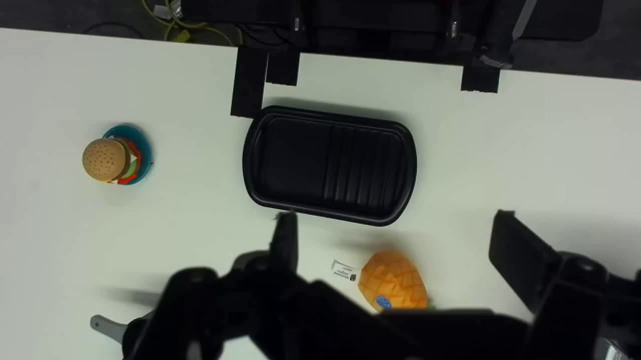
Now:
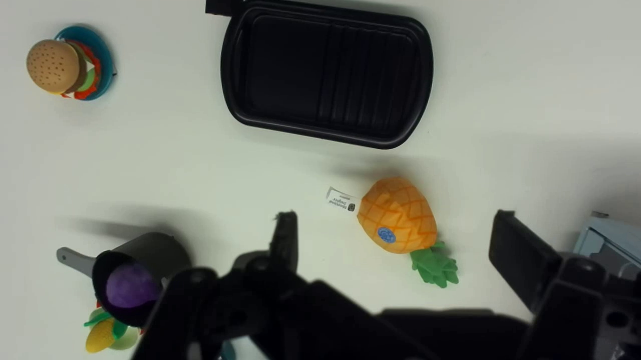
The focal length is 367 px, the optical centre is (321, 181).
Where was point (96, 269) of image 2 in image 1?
[126, 335]
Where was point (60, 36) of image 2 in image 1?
[109, 133]
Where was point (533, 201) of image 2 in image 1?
hidden
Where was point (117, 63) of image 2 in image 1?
[155, 154]
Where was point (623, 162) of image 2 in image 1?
[582, 235]
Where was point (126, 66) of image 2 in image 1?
[162, 157]
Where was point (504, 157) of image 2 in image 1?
[482, 232]
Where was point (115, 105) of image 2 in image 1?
[151, 189]
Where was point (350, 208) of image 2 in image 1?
[352, 278]
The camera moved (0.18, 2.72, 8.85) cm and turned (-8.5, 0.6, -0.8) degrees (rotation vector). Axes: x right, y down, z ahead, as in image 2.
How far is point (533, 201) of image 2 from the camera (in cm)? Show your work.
Match in image 1: hidden, so can't triangulate
Estimated depth ≈ 46.7 cm
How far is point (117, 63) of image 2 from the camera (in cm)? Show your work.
Match in image 1: (155, 154)
Lens distortion: small
Corrected for the turn = (155, 154) rotated by (8.5, -0.6, 0.8) degrees = (147, 96)
Shift in y = 96 − 63 = 33 px
Pixels from centre = 96 − 181 = -85 px
Depth = (focal length × move down − pixels from centre × move ahead) / shift = (367 × 2.72 − (-85) × 8.85) / 33 = (998.24 − (-752.25)) / 33 = 1750.49 / 33 = 53.0 cm
